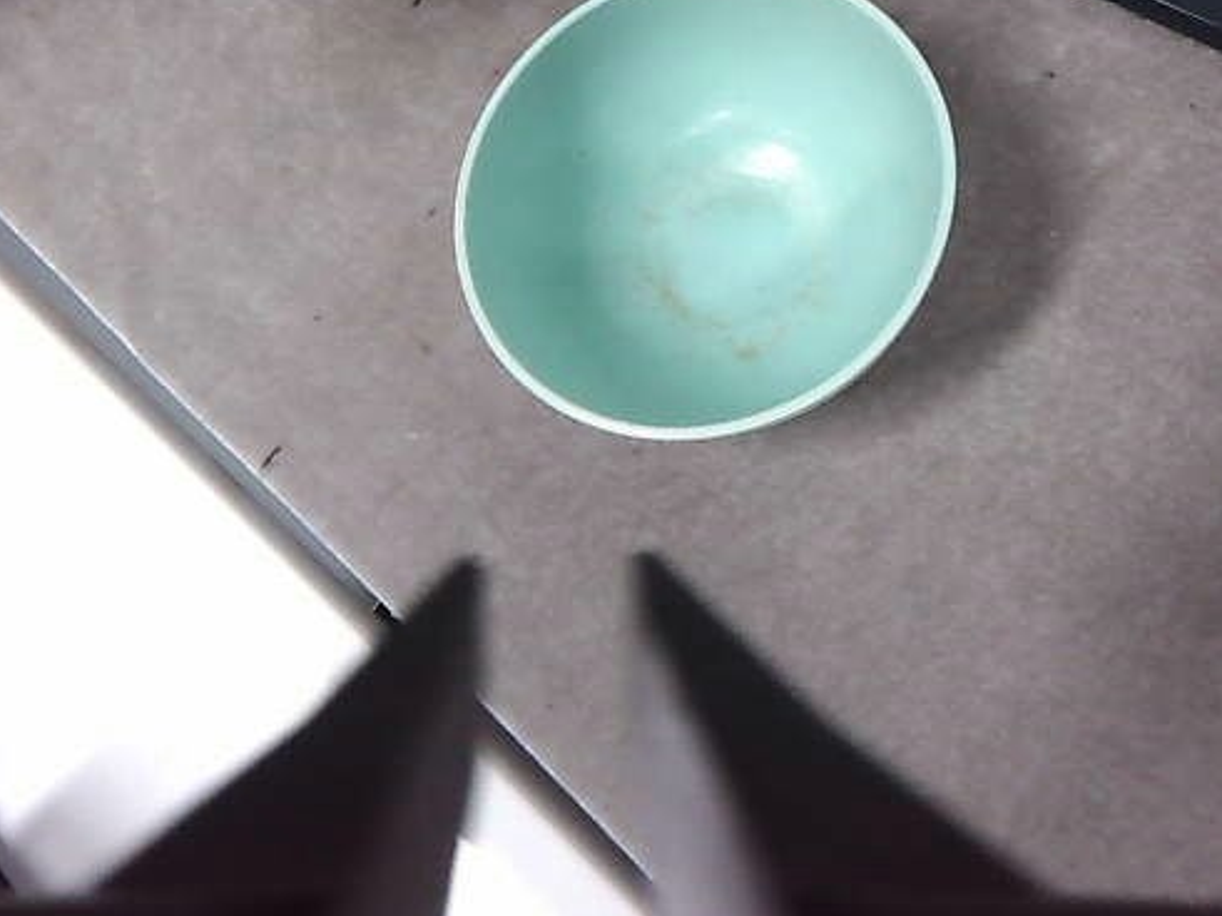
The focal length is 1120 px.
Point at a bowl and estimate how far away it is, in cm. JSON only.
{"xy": [708, 190], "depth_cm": 31.7}
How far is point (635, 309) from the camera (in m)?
0.316
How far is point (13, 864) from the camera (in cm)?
33.8
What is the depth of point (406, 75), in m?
0.370
